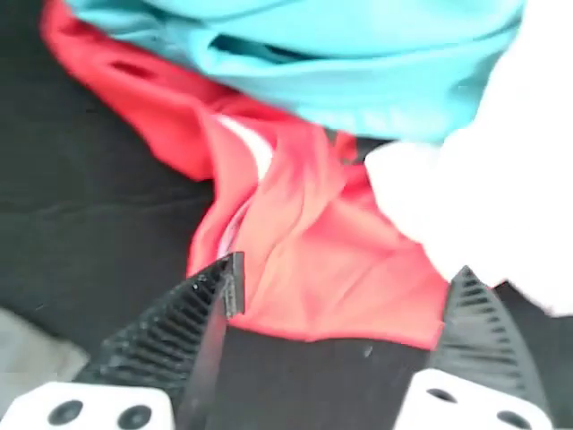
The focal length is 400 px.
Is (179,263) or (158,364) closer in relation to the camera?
(158,364)

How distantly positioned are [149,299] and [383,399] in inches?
5.65

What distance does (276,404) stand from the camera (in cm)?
22.9

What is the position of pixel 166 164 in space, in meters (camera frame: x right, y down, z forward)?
(-0.053, -0.022, 0.181)

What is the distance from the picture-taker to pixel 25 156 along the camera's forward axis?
17.5 cm

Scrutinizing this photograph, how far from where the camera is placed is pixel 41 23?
6.28 inches

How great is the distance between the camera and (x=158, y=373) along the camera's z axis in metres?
0.081

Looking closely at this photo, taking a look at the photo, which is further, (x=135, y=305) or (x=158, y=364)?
(x=135, y=305)

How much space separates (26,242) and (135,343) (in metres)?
0.134

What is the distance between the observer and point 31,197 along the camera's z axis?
7.12 inches

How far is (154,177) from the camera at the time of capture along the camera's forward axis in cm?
18.3

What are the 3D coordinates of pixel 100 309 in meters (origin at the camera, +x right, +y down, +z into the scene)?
(-0.092, 0.047, 0.201)

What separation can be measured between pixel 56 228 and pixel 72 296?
0.035 metres

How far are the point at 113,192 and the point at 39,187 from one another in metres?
0.031

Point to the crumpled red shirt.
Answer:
[304,260]

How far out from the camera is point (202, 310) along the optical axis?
0.100 m

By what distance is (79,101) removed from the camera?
0.170m
